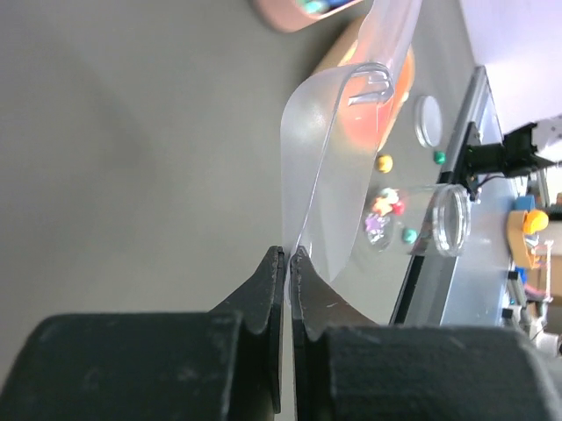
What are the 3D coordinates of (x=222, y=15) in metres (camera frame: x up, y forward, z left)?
(0.157, 0.273, 0.050)

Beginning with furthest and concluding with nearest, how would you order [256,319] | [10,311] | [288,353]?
[10,311], [288,353], [256,319]

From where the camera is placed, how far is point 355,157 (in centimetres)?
17.6

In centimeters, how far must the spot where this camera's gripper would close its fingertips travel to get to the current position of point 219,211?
13.1

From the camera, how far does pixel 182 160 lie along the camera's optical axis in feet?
0.803

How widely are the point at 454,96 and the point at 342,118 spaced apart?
25.64 inches

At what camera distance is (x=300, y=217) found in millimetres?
134

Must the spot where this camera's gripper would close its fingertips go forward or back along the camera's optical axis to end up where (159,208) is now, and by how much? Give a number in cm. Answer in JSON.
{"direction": "forward", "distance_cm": 8.3}

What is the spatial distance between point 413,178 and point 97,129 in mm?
460

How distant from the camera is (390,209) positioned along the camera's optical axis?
16.57 inches

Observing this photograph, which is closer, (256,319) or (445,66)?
(256,319)

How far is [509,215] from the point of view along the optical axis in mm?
993

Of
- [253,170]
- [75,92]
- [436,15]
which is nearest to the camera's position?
[75,92]

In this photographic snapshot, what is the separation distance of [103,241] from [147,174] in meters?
0.051

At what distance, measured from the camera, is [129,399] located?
0.097 ft

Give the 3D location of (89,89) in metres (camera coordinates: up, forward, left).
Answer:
(0.072, 0.201, 0.116)

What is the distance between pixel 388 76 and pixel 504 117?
980 millimetres

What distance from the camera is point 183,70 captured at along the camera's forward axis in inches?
9.69

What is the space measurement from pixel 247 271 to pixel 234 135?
0.370 ft

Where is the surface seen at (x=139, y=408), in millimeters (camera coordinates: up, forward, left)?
(-17, 29, 13)

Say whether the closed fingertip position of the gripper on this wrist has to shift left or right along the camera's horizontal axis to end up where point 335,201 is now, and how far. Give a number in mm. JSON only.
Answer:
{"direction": "right", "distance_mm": 22}

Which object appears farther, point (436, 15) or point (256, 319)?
point (436, 15)

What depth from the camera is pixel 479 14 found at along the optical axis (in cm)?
75.6

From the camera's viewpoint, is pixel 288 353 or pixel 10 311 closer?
pixel 288 353

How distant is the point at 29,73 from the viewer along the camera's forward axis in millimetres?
180

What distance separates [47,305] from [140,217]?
2.75 inches

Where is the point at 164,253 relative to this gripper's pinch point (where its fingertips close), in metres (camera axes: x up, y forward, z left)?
(-0.010, 0.085, 0.084)
